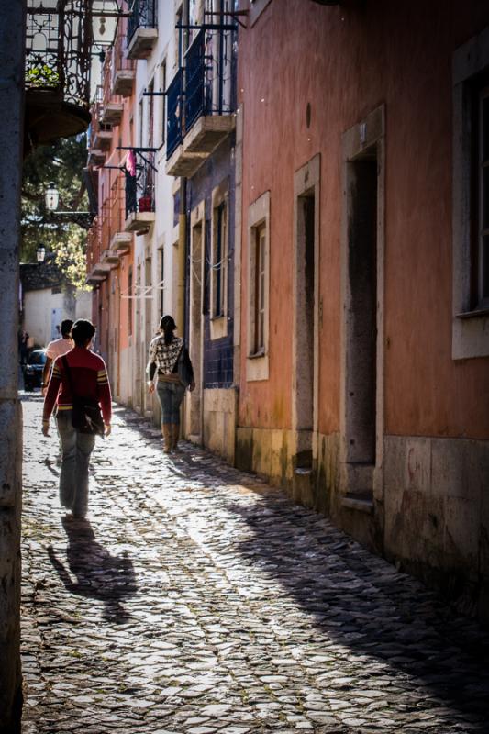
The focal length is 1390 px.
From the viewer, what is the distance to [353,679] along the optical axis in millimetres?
5730

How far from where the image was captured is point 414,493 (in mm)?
8398

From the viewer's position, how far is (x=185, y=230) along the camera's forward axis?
72.2ft

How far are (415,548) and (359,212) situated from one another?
10.7 feet

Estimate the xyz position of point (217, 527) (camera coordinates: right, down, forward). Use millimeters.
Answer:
(-202, 1214, 10547)

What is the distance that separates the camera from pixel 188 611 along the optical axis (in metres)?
7.20

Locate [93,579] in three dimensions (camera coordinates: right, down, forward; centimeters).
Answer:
(-89, 125, 816)

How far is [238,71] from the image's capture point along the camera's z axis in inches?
656

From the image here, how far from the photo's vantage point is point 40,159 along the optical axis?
44125mm

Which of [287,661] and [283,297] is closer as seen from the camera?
[287,661]

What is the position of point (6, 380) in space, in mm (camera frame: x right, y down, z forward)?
(-824, 46, 4824)

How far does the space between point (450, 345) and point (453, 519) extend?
3.22 ft

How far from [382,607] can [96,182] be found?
4183 centimetres

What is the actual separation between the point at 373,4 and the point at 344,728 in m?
6.22

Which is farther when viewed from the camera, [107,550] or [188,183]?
[188,183]

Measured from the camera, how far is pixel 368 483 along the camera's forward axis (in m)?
10.3

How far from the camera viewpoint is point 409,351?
8688mm

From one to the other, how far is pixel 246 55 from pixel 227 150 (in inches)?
73.4

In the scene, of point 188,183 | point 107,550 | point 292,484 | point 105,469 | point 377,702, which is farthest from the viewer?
point 188,183

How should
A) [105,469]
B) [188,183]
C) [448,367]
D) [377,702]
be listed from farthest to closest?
[188,183], [105,469], [448,367], [377,702]

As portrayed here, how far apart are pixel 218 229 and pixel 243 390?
3717mm

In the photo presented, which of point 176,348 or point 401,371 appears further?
point 176,348

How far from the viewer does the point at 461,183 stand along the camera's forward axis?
7656mm
